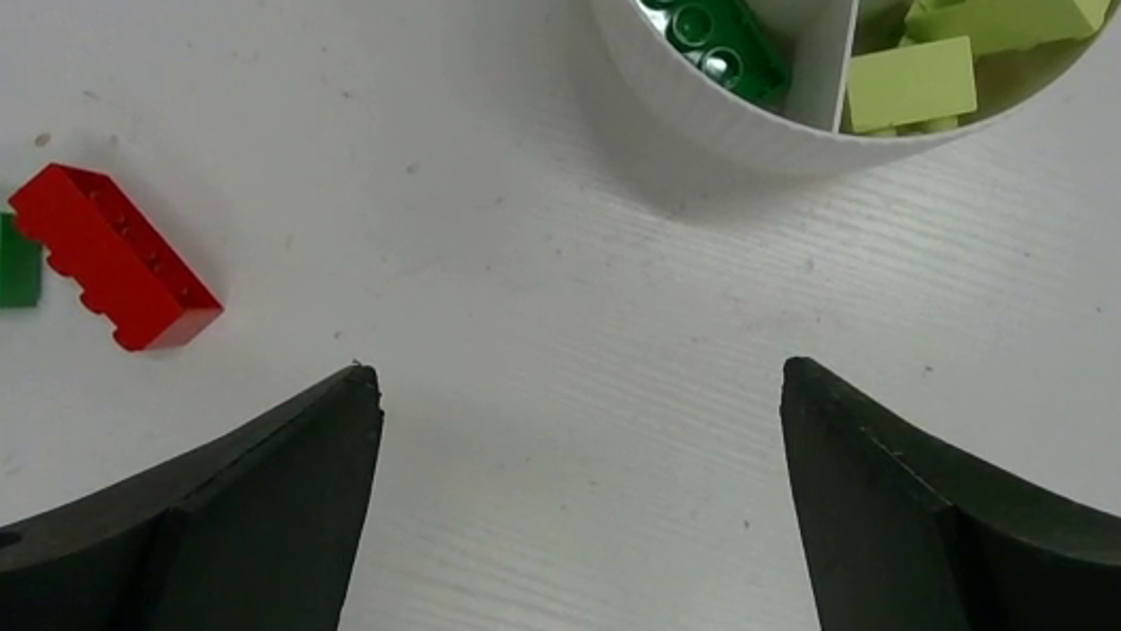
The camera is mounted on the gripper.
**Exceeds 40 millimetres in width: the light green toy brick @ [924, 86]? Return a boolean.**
false

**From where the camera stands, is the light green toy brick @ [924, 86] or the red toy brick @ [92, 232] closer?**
light green toy brick

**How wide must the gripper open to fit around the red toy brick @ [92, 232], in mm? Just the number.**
29

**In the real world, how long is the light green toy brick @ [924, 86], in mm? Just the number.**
31

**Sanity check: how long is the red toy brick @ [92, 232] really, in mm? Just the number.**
68

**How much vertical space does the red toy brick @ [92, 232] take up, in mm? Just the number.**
32

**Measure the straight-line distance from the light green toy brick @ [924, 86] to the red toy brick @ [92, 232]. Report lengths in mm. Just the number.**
249

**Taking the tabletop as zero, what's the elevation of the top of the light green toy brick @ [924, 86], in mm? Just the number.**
93

